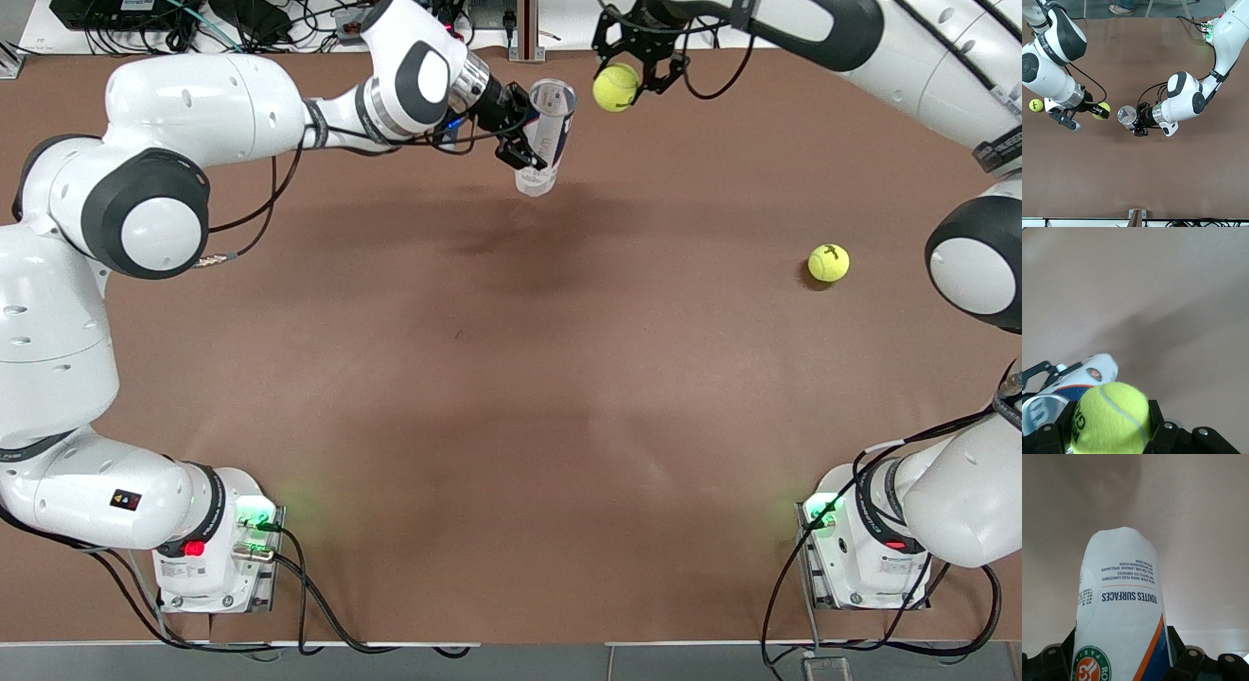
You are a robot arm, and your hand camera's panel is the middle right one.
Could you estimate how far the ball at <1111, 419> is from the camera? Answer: 115 millimetres
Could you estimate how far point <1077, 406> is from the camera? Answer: 136 millimetres
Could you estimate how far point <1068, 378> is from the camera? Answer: 201 millimetres
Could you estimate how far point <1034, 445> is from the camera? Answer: 99 millimetres
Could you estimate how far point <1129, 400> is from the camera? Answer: 129 millimetres
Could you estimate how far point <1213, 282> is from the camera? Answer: 385 millimetres
